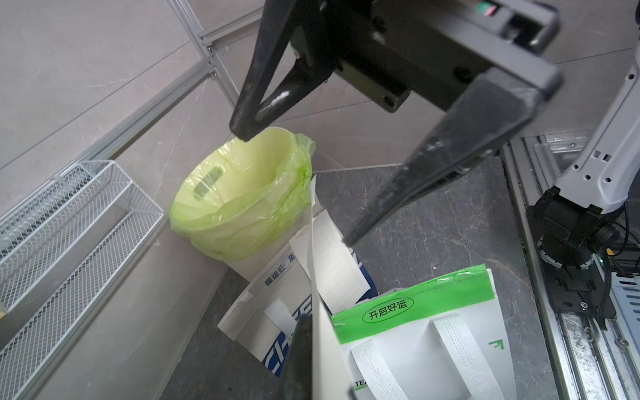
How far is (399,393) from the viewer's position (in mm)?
240

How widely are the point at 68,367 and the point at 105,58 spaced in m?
0.559

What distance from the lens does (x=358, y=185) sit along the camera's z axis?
2.518 feet

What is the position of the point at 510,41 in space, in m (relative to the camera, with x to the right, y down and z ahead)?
(0.065, -0.050, 0.084)

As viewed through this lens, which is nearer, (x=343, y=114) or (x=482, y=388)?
(x=482, y=388)

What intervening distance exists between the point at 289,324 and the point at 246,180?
0.355 meters

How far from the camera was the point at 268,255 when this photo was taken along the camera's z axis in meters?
0.453

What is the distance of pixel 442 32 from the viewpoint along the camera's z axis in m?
0.085

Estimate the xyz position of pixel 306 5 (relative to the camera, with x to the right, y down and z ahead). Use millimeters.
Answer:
(-6, -83, 111)

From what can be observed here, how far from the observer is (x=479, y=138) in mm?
80

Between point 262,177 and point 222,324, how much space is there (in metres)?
0.366

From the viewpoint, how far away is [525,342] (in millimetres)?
404

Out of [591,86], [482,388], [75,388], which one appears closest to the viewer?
[482,388]

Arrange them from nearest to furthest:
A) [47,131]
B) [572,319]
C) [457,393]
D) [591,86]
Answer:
[457,393] → [572,319] → [47,131] → [591,86]

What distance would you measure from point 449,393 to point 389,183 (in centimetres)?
29.2

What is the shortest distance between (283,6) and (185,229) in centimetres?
37.9

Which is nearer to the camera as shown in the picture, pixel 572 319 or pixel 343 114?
pixel 572 319

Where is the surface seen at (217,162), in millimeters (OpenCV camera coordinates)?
(-236, -83, 572)

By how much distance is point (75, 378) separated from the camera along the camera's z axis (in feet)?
1.524

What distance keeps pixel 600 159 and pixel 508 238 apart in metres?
0.222

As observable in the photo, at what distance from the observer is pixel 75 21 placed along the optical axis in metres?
0.457

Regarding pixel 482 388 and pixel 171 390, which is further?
pixel 171 390

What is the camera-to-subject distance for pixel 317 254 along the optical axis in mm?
357
